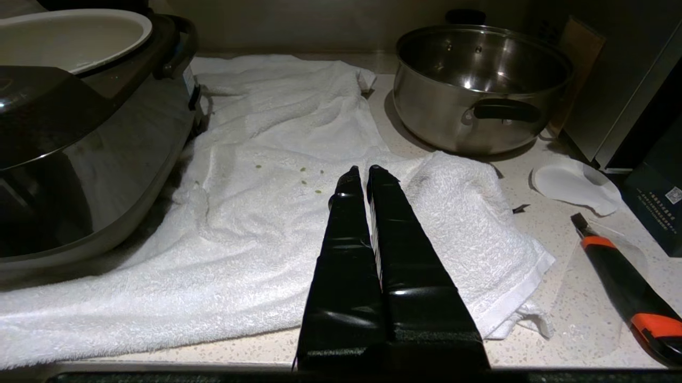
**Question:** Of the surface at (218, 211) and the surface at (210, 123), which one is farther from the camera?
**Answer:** the surface at (210, 123)

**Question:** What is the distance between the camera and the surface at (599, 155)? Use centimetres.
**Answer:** about 45.2 cm

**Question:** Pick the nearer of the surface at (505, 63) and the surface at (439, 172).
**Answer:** the surface at (439, 172)

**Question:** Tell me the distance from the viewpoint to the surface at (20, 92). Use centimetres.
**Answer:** about 23.6 cm

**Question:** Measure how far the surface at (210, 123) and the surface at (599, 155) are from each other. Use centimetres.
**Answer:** about 55.5 cm

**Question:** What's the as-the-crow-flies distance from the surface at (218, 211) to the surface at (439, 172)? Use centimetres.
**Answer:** about 25.5 cm

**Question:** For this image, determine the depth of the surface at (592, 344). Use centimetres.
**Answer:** about 30.9 cm

